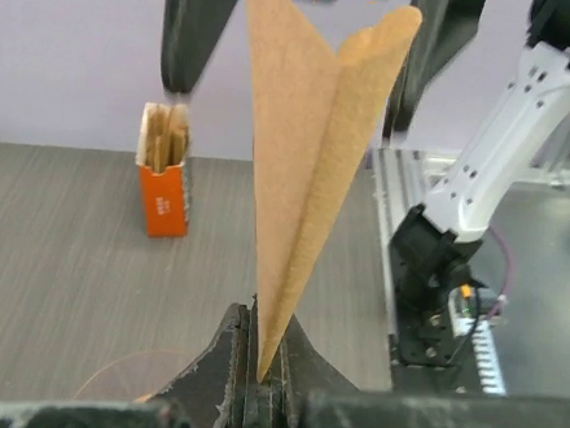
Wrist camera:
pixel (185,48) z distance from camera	14.2 centimetres.
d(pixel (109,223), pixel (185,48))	63.8 centimetres.
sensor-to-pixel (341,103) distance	8.3 centimetres.
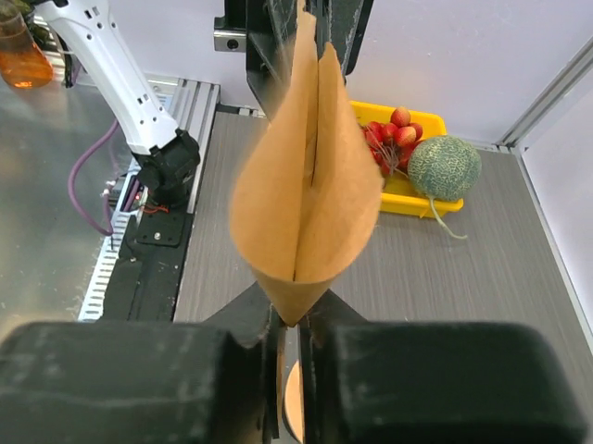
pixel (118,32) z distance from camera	43.5 centimetres.
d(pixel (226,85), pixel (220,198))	30.4 centimetres.
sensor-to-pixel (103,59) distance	42.4 centimetres.
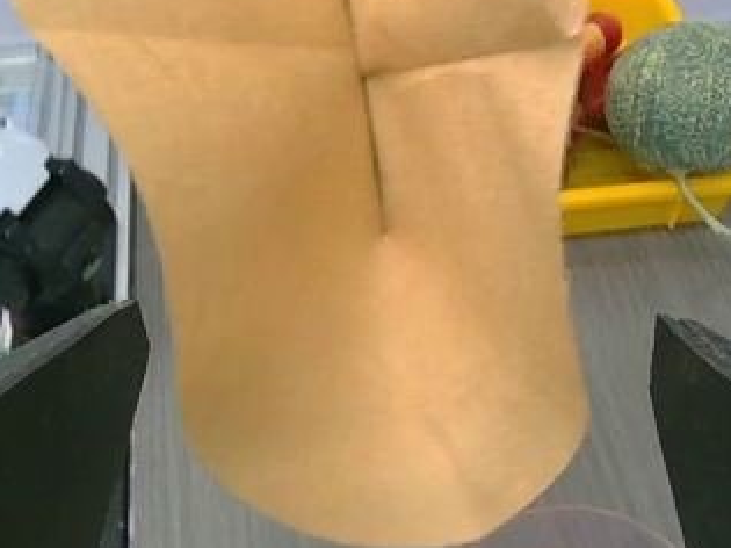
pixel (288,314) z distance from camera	12.2 centimetres.
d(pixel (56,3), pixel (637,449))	57.3 centimetres.
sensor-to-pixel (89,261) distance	60.2 centimetres.
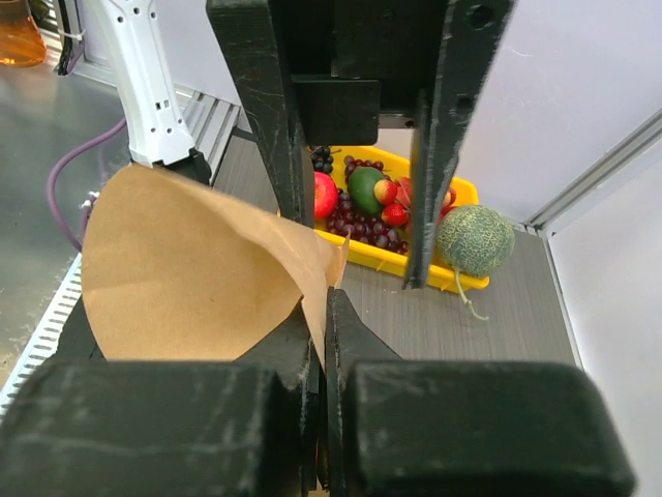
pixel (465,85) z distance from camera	14.2 centimetres.
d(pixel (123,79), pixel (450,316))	58.2 centimetres.
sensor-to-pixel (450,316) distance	69.4 centimetres.
